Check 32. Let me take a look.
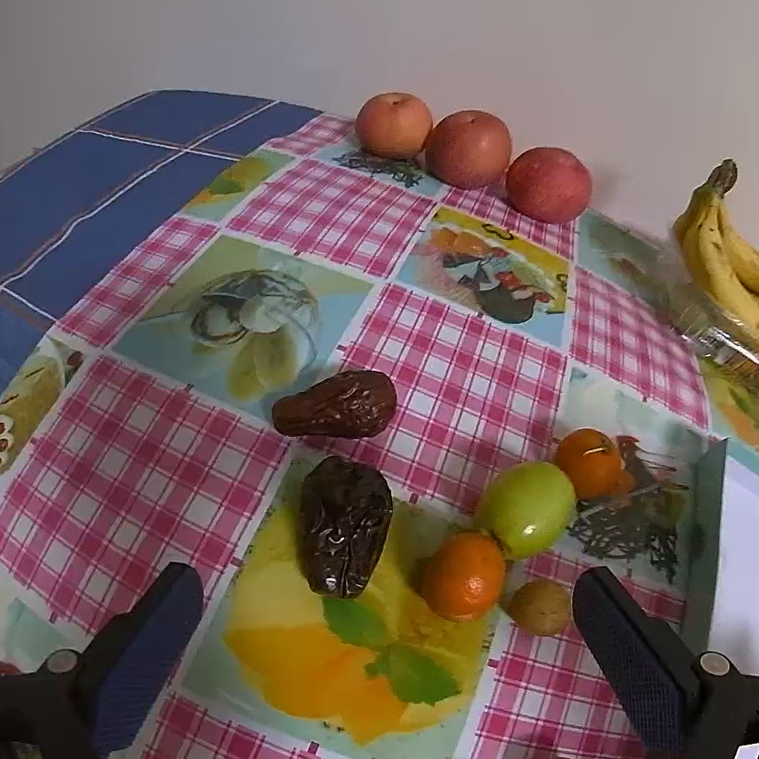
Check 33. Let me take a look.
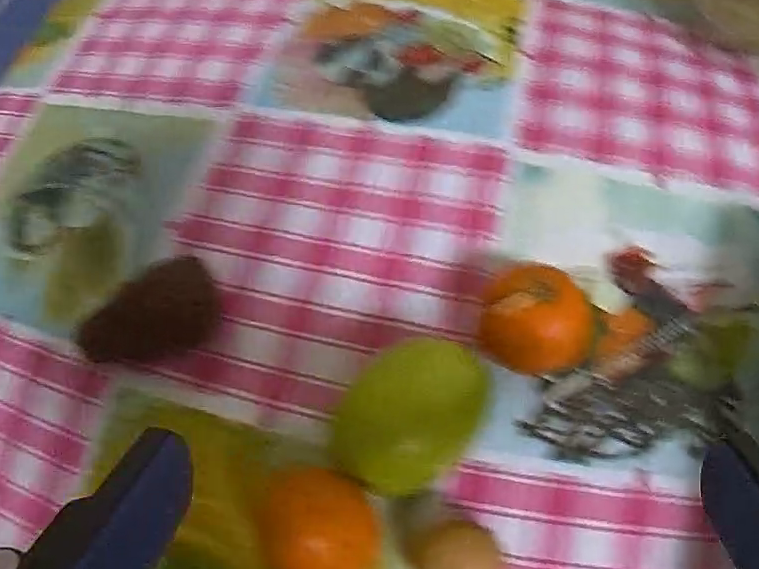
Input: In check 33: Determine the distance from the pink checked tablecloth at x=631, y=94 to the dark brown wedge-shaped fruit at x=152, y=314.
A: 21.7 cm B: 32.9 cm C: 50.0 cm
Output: A
